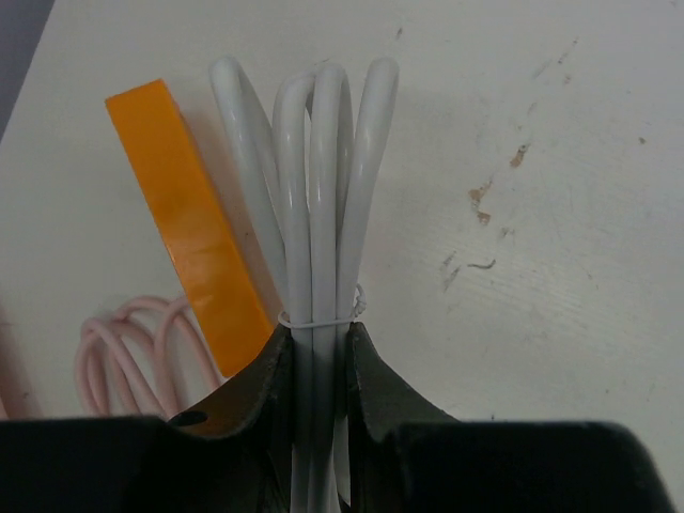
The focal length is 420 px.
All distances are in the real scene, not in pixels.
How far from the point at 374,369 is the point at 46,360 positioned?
0.890 feet

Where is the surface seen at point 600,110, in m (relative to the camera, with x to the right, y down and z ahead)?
(0.144, -0.086, 0.237)

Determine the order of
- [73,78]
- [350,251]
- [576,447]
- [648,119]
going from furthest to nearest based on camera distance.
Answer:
[73,78] > [648,119] > [350,251] > [576,447]

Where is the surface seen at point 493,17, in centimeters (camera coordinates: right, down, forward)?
(8.5, -14.2, 24.2)

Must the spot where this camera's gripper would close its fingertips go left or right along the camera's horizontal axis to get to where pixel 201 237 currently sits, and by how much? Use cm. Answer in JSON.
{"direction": "left", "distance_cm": 6.9}

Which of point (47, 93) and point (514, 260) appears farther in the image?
point (47, 93)

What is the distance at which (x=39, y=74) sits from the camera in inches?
10.58

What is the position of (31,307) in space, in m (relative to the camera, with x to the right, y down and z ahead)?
(-0.210, 0.031, 0.272)

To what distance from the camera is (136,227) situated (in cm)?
26.4

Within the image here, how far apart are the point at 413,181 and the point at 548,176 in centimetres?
7.8

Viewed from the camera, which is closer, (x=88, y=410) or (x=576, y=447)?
(x=576, y=447)

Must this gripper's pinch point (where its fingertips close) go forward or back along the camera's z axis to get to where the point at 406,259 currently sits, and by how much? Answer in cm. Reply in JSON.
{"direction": "forward", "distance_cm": 10.1}

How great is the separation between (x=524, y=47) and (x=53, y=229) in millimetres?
314

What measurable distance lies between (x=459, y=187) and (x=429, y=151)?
0.03 meters

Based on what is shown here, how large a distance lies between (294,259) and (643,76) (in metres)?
0.24

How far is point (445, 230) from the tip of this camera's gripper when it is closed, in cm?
12.5

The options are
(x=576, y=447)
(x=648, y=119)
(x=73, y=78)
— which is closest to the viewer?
(x=576, y=447)

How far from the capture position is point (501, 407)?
0.803 feet

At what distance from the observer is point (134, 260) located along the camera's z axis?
26.4 centimetres

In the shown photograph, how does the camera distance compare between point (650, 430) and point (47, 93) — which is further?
point (47, 93)

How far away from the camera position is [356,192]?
11.7 cm

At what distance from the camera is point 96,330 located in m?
0.26

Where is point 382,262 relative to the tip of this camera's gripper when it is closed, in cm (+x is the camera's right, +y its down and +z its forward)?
(2.8, -2.3, 10.2)

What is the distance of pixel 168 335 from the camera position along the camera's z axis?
26.0cm

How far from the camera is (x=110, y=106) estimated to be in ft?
0.73

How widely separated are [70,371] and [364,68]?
0.27 metres

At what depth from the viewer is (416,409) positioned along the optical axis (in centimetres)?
7.6
